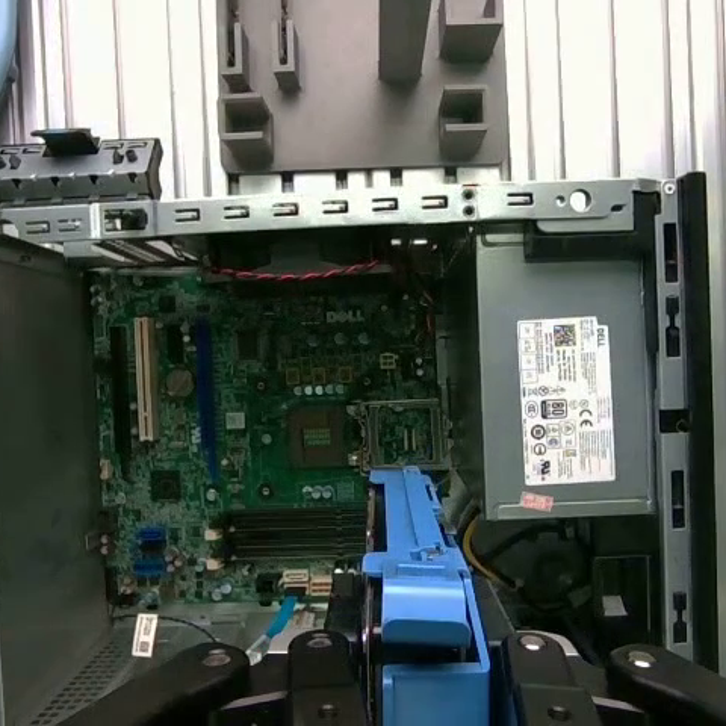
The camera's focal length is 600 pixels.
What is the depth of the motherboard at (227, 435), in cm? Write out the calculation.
True size ≈ 24.4 cm
Edge pixels: (101, 440), (444, 428)
Size in the image = √((444 - 101)² + (440 - 428)²) = 343 px
Distance = focal length · true size / size in the image = 600 · 24.4 / 343 = 42.7 cm
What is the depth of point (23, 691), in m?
0.32
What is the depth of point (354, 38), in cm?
42.9
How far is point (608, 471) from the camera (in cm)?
28.0
